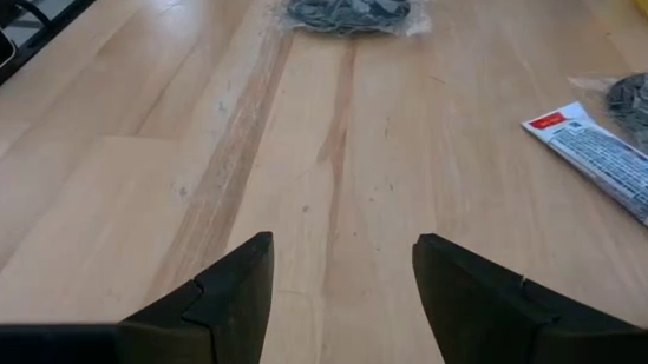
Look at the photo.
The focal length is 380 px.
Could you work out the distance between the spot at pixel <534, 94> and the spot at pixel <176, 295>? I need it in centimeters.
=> Between the spot at pixel <534, 94> and the spot at pixel <176, 295>, the distance is 24.2 cm.
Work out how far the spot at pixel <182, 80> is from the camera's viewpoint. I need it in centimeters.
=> The camera is separated from the spot at pixel <182, 80> by 24.3 cm.
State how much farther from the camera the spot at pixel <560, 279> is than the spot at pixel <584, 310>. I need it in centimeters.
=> Relative to the camera, the spot at pixel <560, 279> is deeper than the spot at pixel <584, 310> by 9.4 cm.
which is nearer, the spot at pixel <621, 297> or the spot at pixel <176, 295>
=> In the comparison between the spot at pixel <621, 297> and the spot at pixel <176, 295>, the closer to the camera is the spot at pixel <176, 295>.
